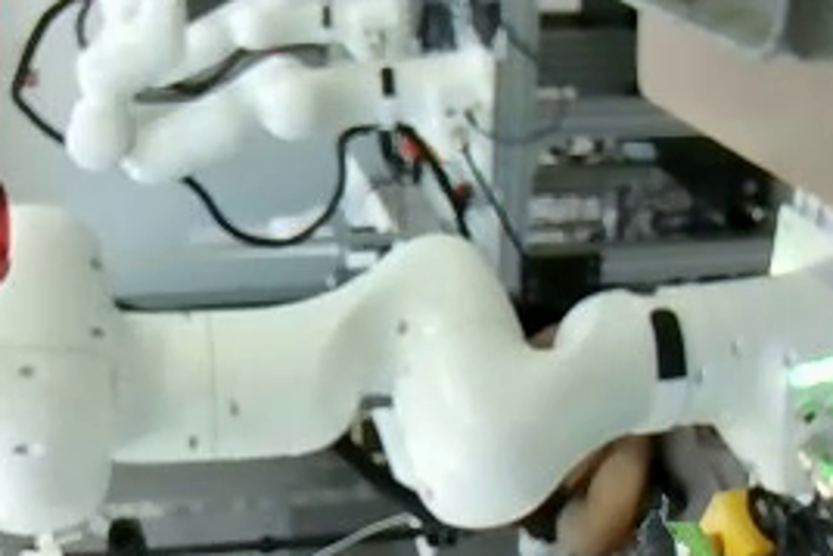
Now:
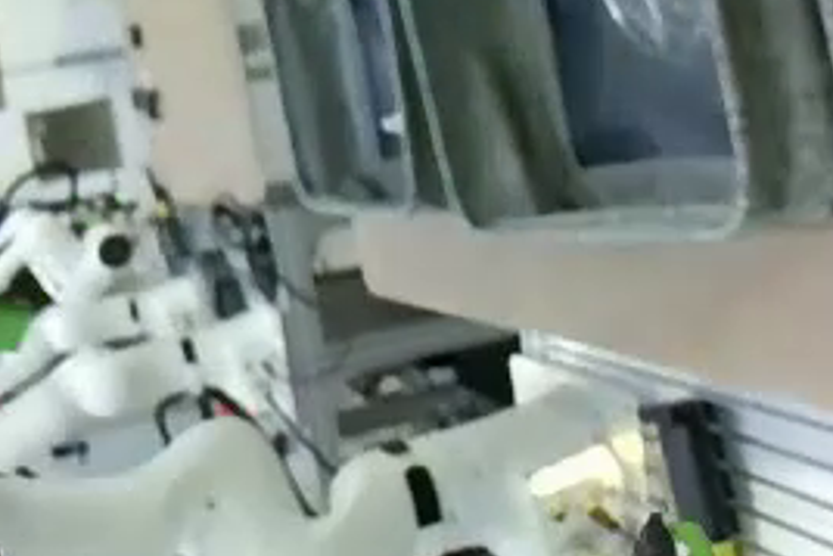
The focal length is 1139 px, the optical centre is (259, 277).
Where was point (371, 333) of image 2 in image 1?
[592, 101]
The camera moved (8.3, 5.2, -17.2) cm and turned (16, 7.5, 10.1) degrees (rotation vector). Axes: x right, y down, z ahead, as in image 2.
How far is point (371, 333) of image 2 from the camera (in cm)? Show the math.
Match in image 1: (592, 101)
Lens distortion: too large to triangulate
Depth by eye: about 211.0 cm
